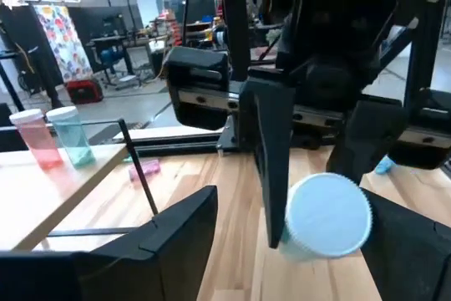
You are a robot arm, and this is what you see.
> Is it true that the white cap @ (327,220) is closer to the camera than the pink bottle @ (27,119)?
yes
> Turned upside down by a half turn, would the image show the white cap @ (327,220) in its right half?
no
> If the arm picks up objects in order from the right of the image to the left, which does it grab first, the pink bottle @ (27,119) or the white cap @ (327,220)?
the white cap
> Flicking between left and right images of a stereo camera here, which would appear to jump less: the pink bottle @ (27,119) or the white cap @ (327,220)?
the pink bottle
